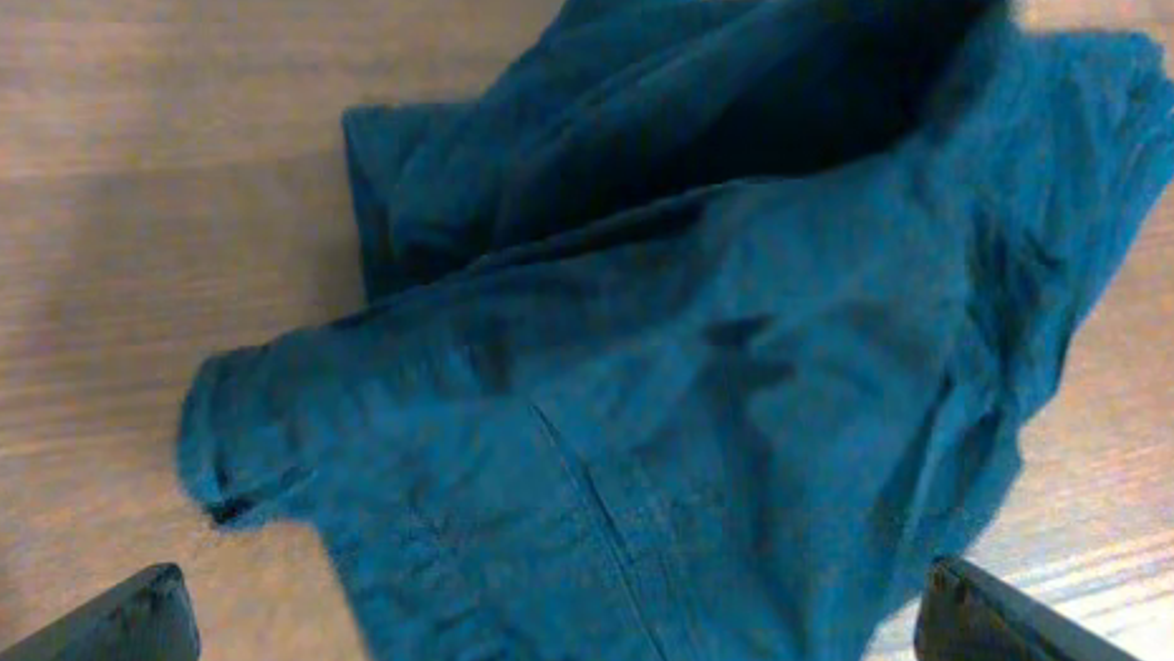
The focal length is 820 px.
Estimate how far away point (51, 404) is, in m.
0.278
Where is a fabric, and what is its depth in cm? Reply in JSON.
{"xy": [564, 457], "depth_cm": 28.5}
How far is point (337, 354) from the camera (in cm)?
21.1
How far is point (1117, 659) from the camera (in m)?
0.068
